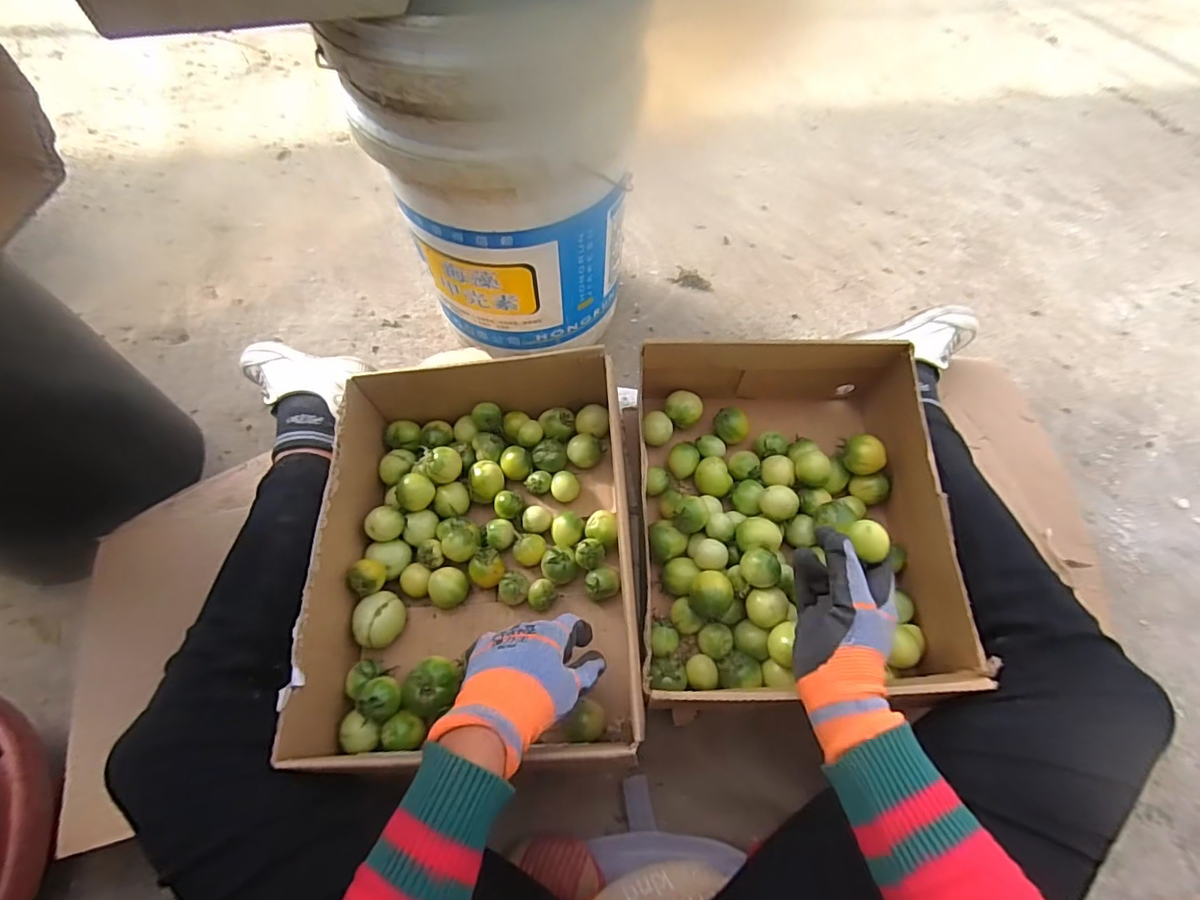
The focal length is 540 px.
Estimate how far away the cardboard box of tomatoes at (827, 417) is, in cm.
52.9
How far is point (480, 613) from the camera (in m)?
0.467
